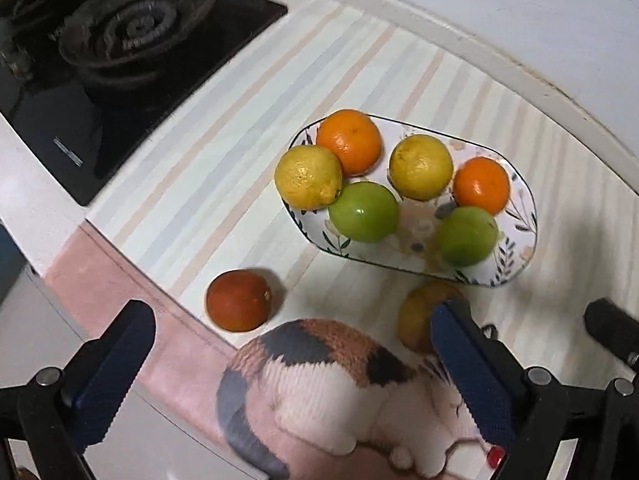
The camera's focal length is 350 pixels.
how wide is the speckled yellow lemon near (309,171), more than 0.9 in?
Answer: yep
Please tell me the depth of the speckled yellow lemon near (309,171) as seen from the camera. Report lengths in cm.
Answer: 28 cm
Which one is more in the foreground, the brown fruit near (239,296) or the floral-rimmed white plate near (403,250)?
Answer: the brown fruit
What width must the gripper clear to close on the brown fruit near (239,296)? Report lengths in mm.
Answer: 53 mm
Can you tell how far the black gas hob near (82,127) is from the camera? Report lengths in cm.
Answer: 38 cm
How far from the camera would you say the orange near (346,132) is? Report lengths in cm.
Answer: 31 cm
